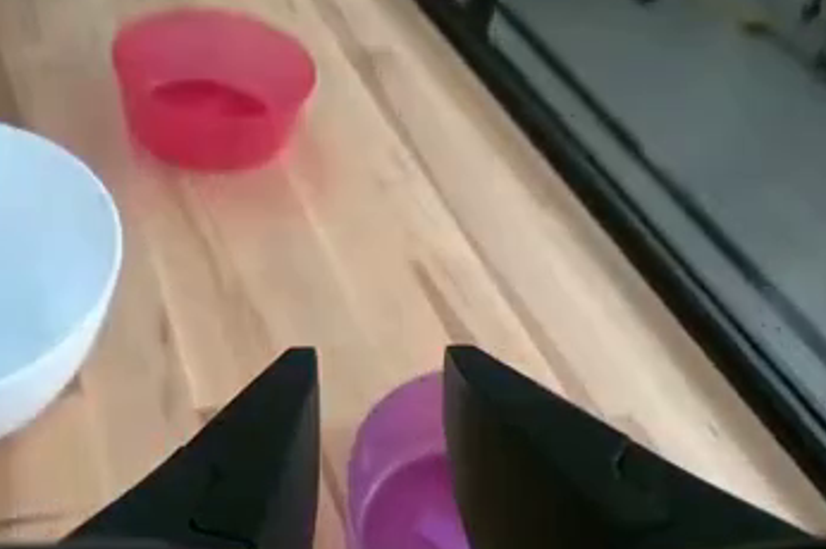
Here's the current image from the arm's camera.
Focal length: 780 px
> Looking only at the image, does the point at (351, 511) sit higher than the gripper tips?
No.
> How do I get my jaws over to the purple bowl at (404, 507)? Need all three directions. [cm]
2.9 cm to the right, 15.9 cm down and 16.6 cm forward to reach the purple bowl at (404, 507).
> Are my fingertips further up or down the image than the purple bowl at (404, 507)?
In the image, the fingertips appear further up.
